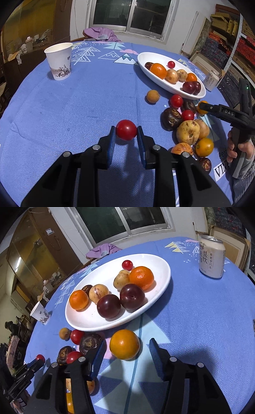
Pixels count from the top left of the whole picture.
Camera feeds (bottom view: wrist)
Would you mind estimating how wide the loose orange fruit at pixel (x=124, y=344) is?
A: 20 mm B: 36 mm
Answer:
B
